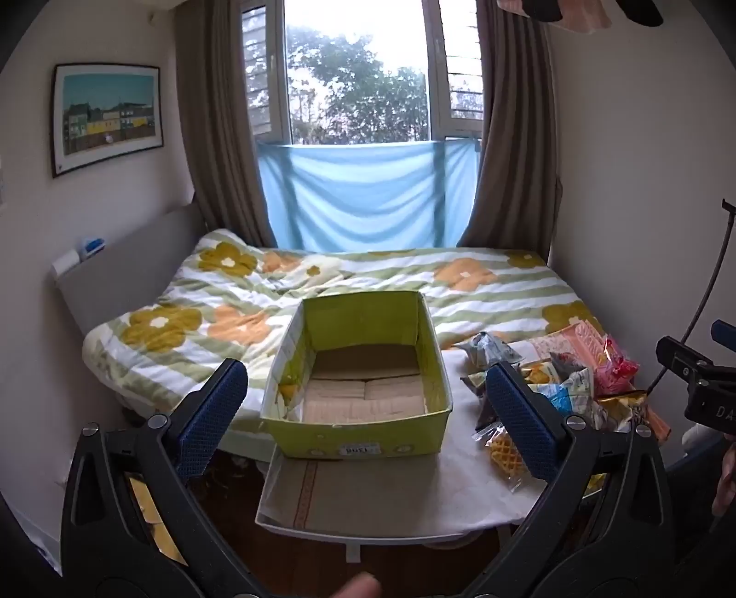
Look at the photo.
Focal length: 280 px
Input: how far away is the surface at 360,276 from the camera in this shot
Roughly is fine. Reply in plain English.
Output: Roughly 130 cm from the viewpoint.
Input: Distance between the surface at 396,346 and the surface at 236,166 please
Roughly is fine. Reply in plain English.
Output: Estimated: 138 cm.
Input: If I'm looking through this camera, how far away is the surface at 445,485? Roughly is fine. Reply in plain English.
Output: The surface at 445,485 sits about 32 cm away.
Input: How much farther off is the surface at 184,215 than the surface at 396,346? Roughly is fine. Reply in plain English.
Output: 72 cm farther.
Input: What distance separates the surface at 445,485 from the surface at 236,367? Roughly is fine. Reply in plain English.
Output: 38 cm or so.
